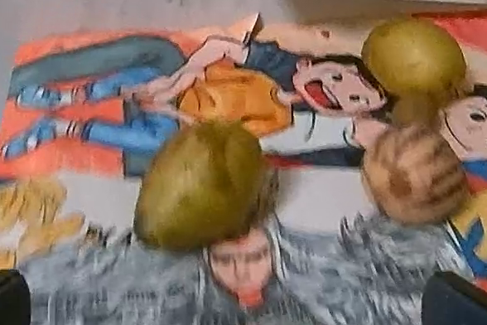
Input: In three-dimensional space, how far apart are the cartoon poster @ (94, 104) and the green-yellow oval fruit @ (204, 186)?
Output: approximately 0.135 metres
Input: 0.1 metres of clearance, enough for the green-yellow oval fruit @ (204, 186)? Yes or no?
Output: yes
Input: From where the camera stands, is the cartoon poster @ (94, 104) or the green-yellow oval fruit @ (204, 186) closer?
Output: the green-yellow oval fruit
